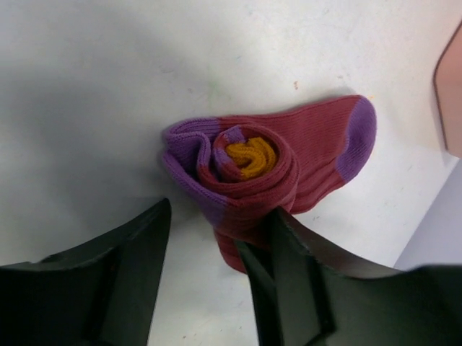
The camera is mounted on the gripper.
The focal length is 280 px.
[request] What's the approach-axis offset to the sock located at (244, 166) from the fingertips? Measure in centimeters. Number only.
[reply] 1
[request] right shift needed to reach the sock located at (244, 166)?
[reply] Yes
